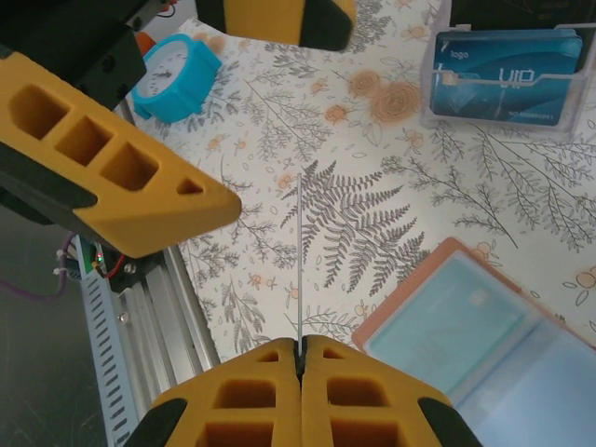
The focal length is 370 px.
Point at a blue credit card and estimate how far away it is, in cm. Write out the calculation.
Location: (518, 56)
Edge pixels: (502, 120), (510, 32)
Size in pixels = √((510 - 502)² + (120 - 32)²) = 88 px
Real size ≈ 5.8 cm
Distance from the camera = focal length × real size / size in pixels = 370 × 5.8 / 88 = 24.4 cm
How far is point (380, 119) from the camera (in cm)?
32.7
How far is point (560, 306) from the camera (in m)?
0.222
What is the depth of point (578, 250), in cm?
22.7
